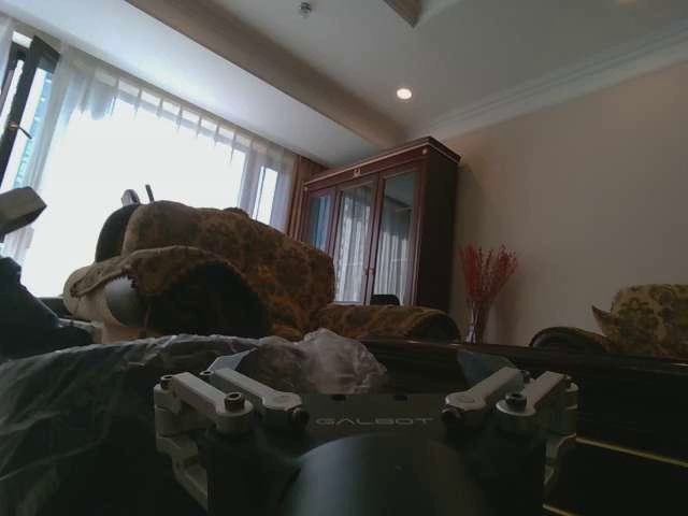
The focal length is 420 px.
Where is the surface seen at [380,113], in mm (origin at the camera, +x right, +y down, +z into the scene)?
(368, -1296, 3678)

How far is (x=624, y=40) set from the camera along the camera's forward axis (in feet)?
8.321

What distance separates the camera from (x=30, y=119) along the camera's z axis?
2.964 meters

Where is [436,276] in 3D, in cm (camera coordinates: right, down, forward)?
(71.8, 11.4, 305.5)

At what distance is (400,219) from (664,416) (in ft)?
9.121

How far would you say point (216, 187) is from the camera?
3.825m

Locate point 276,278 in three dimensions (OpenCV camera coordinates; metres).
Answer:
(-0.262, 0.076, 1.802)

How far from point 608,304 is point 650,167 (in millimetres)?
814

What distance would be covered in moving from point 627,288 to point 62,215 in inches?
141.52

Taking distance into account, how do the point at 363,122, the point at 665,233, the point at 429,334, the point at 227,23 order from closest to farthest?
the point at 429,334 → the point at 665,233 → the point at 227,23 → the point at 363,122

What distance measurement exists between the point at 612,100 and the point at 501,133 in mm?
730

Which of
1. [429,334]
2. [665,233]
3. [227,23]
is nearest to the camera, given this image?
[429,334]

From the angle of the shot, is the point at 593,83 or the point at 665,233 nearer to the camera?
the point at 665,233

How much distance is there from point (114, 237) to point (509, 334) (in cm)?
233.8

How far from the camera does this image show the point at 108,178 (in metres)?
3.246

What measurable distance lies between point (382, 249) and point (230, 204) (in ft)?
4.993

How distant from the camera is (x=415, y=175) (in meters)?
3.138

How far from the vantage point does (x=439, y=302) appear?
3.012 metres

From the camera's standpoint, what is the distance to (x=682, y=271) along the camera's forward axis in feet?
6.980

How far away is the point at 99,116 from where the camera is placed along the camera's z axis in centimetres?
323.2

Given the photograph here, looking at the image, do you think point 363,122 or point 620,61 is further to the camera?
point 363,122

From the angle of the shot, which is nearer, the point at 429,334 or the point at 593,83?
the point at 429,334

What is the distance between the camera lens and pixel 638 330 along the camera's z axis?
1.634m
